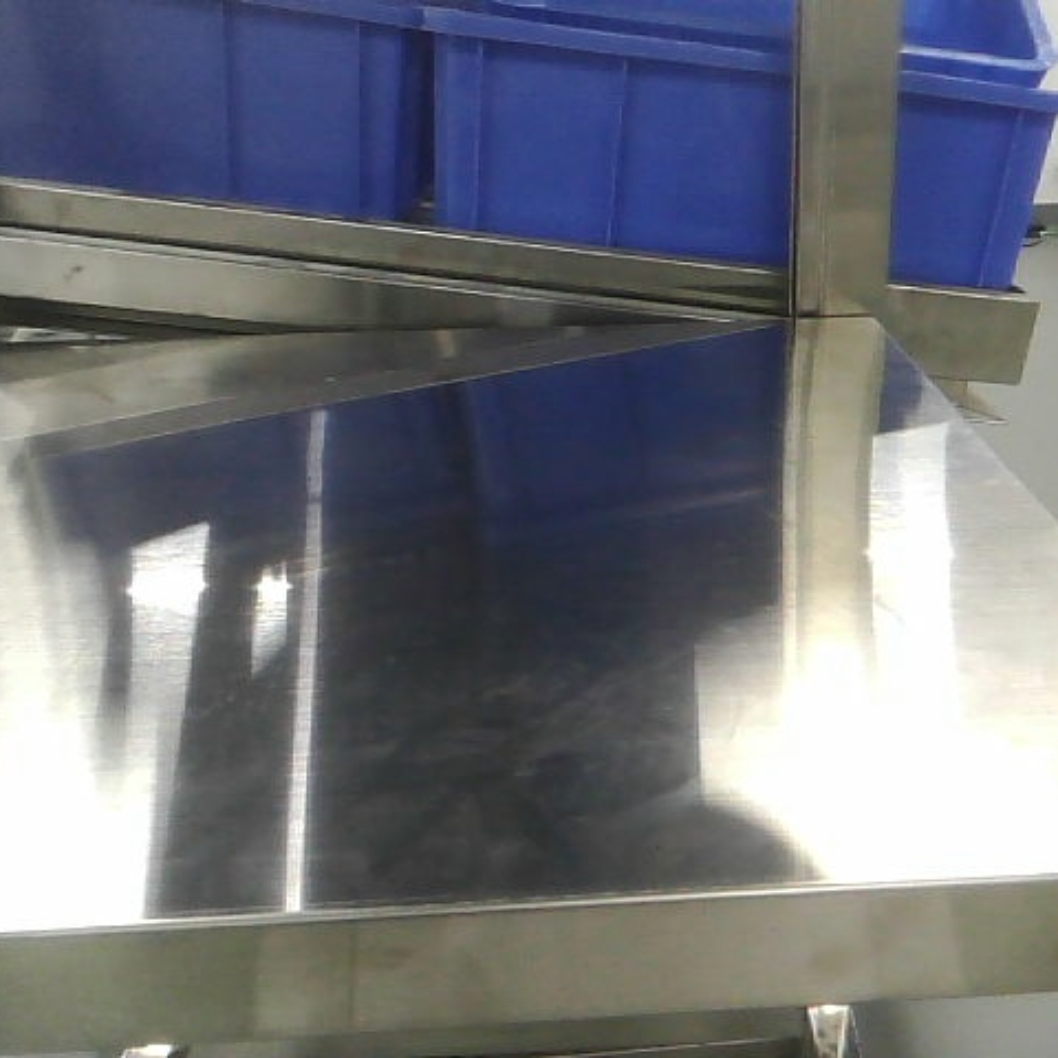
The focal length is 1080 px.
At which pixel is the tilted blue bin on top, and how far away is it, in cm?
(1021, 51), 83.2 cm
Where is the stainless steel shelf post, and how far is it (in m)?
(849, 54), 0.707 m
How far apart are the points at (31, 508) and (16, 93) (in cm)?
32.5
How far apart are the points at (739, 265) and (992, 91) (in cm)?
22.3
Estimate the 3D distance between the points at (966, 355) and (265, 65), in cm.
58.9
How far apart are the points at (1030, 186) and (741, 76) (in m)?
0.237
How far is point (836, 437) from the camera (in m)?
0.797
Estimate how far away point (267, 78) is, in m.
0.844
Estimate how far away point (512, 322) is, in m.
0.765
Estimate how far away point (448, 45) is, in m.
0.774
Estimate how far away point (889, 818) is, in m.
0.283
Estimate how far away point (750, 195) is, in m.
0.815
